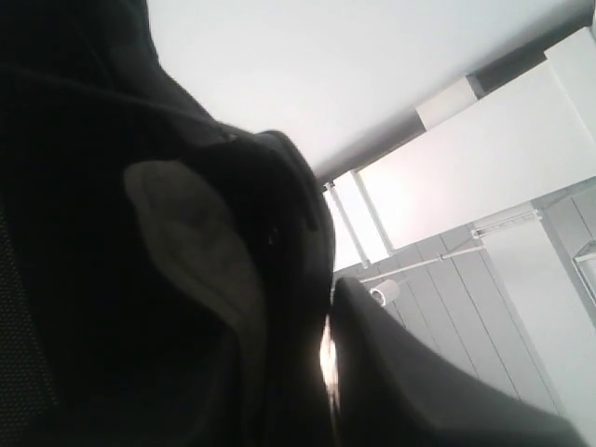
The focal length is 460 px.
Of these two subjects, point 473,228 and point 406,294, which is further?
point 406,294

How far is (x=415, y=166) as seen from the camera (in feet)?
7.143

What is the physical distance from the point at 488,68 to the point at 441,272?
1.277m

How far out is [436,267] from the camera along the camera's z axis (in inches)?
109.04

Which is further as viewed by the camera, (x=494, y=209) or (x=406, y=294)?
(x=406, y=294)

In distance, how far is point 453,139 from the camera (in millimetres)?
1996

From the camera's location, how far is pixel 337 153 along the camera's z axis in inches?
92.86

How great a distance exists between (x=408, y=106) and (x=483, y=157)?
0.390 metres

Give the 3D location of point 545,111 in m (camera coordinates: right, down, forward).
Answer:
(0.893, -0.326, 1.658)

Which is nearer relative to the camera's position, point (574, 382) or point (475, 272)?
point (574, 382)

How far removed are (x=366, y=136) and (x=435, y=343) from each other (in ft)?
4.858

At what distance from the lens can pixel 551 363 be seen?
1899mm

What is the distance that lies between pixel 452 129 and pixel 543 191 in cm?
46.0

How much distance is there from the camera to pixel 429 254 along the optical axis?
2.771 metres

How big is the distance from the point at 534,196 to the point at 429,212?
0.499m

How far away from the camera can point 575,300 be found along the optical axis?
5.821ft

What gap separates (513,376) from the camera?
251.0 cm

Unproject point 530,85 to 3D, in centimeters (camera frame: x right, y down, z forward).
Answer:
(85.6, -42.8, 169.1)

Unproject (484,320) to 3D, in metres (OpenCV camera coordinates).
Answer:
(1.054, 0.662, 2.580)

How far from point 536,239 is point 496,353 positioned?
3.339ft

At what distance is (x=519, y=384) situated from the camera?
98.00 inches
